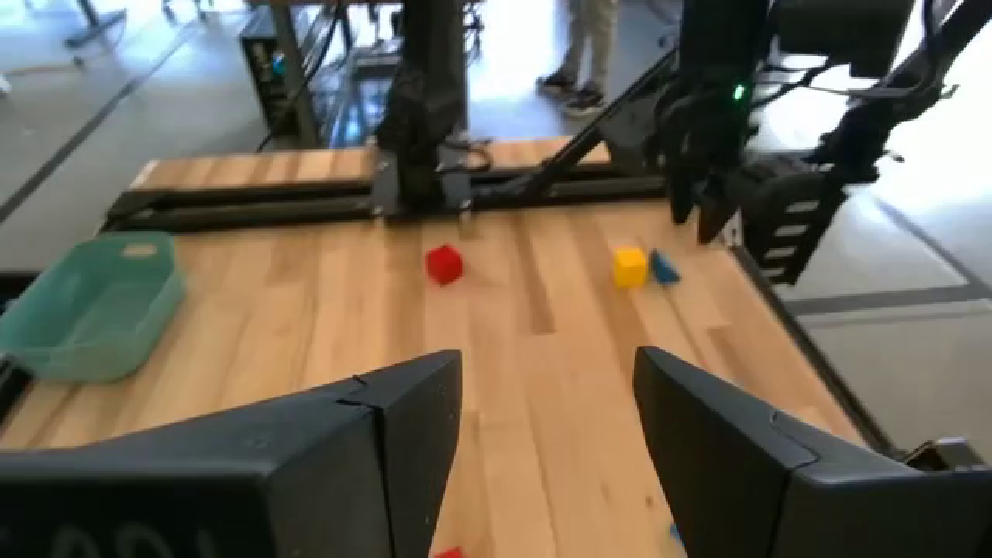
- Which way to the red block located at (x=442, y=258) from the tool tip, left or right? Use a full sentence.
- To bring the tool in line with the red block located at (x=442, y=258), nudge it left.
- What's the forward offset of the red block located at (x=442, y=258) from the fingertips along the tool axis (cm)? Use a full sentence.
- The approach-axis offset between the TCP and the red block located at (x=442, y=258) is 42.8 cm.
